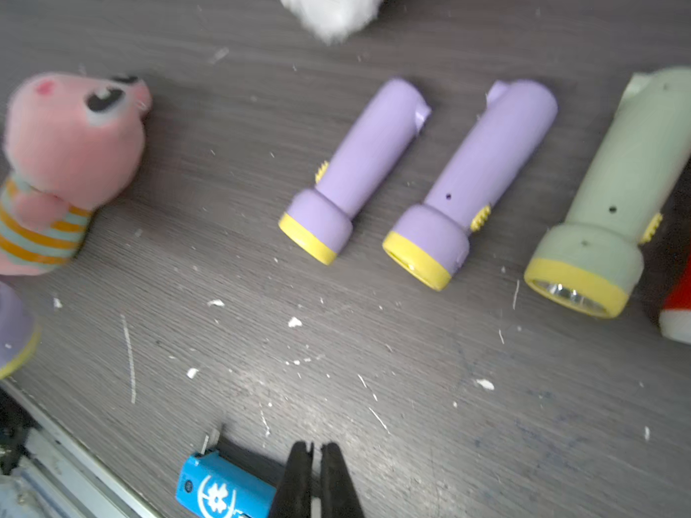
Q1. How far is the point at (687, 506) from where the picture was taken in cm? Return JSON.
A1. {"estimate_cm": 18.3}

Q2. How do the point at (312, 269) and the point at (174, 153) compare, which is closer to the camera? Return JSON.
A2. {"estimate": "point at (312, 269)"}

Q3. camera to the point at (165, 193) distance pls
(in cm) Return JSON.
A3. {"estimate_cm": 30.8}

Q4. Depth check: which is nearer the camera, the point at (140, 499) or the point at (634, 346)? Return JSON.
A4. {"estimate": "point at (634, 346)"}

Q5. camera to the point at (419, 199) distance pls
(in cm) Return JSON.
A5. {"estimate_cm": 23.9}

